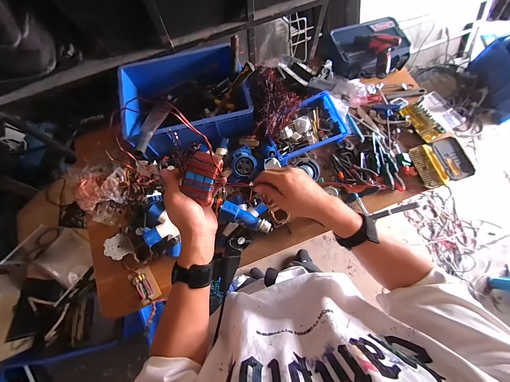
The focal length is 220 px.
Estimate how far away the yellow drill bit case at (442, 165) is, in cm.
91.2
